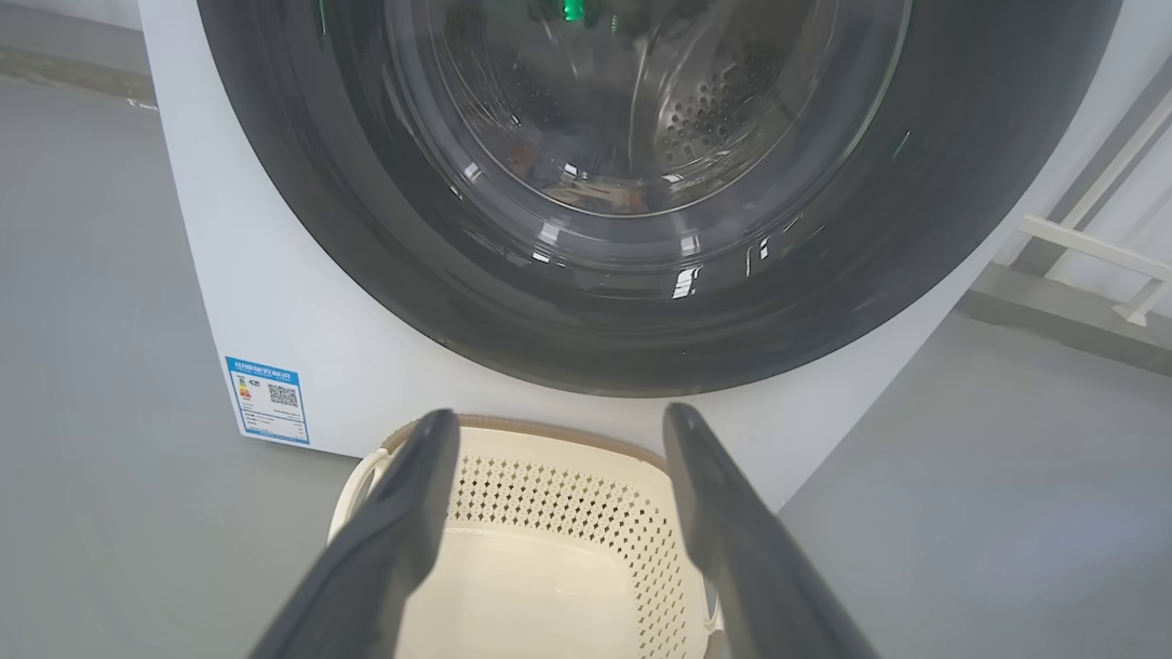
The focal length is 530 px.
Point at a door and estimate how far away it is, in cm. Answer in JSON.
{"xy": [314, 222], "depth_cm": 35.1}
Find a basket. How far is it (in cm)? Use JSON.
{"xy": [575, 500], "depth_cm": 53.7}
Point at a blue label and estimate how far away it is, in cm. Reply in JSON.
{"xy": [267, 399], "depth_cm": 50.9}
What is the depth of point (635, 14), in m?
0.314
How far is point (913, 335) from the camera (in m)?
0.425
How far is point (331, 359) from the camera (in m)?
0.468
